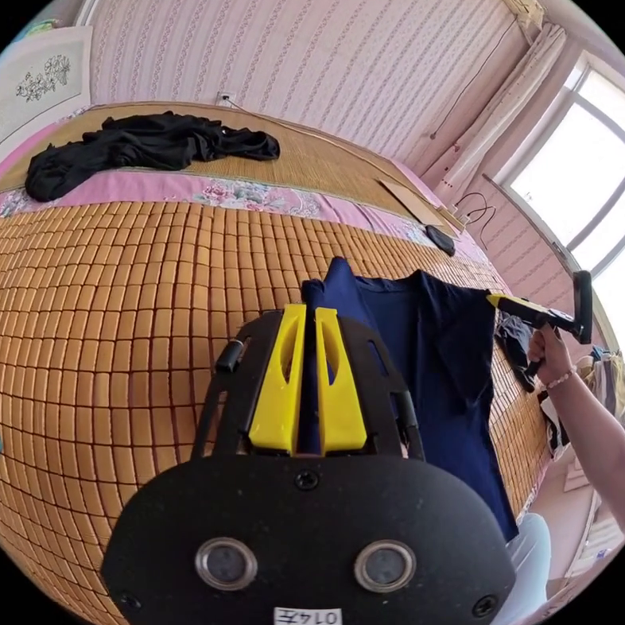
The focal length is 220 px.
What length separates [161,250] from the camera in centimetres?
28.2

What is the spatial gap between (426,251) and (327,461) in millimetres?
724

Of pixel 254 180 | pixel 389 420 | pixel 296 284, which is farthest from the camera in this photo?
pixel 254 180

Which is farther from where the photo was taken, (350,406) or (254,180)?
(254,180)

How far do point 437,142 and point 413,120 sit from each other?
0.326m

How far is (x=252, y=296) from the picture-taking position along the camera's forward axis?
31.2 centimetres

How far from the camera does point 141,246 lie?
272 mm

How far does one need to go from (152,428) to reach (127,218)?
339 millimetres

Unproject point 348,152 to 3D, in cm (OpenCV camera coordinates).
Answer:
(18.7, -82.4, 96.7)

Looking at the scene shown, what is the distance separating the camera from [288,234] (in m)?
0.416

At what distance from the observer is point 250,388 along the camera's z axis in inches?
2.97

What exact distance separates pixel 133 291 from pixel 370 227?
560 mm

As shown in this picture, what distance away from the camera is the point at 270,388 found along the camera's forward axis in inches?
3.03

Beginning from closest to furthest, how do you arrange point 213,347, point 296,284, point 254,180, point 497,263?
point 213,347 < point 296,284 < point 254,180 < point 497,263

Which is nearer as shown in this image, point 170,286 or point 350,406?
point 350,406

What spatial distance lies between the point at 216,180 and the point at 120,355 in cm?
42.7

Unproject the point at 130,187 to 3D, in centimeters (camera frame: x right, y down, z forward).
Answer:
(-37.6, -25.2, 32.0)

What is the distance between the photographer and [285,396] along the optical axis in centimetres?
7.5

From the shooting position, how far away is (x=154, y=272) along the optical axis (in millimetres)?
262

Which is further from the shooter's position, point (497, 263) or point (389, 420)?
point (497, 263)

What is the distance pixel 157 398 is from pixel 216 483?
20.6 cm

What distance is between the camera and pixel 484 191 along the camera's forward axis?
1270 mm

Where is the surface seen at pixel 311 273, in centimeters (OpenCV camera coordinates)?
(-0.2, -6.7, 38.5)
